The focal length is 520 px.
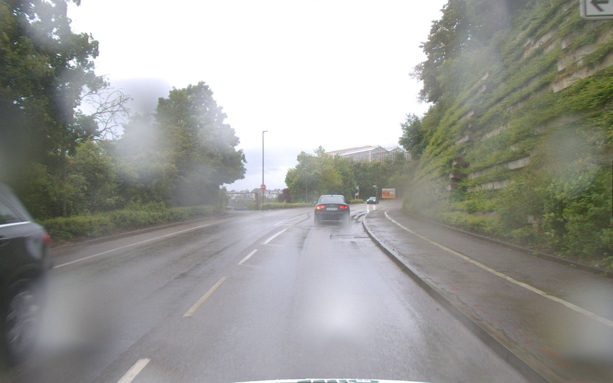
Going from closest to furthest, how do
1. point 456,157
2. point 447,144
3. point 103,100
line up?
point 103,100 < point 456,157 < point 447,144

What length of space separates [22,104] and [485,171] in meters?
17.1

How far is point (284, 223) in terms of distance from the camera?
25.9 metres

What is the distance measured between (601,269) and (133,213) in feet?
50.7

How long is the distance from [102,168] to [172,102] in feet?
58.6

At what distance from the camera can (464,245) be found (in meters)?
12.6

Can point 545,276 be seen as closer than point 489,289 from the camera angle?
No

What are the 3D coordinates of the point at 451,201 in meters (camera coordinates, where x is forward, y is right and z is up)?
(23.95, 6.50, -0.57)

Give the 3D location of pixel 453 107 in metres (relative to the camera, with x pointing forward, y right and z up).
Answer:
(30.98, 8.56, 4.66)

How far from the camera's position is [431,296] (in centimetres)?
745

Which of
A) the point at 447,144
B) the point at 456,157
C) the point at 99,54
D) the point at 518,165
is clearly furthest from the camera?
the point at 447,144

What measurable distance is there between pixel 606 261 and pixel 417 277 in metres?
3.07

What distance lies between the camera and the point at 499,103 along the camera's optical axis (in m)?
22.4

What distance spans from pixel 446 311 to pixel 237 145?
110 feet

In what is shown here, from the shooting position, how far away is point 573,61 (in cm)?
1345

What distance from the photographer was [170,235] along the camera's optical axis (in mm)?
17917

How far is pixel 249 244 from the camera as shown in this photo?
47.4 ft

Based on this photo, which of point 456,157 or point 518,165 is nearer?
point 518,165

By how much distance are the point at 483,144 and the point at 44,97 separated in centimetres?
1779

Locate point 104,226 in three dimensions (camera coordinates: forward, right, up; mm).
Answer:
(15677, -6308, -1094)

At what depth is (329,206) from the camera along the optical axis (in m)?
24.4

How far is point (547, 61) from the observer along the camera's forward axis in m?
16.6

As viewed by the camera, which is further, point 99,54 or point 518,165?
point 518,165
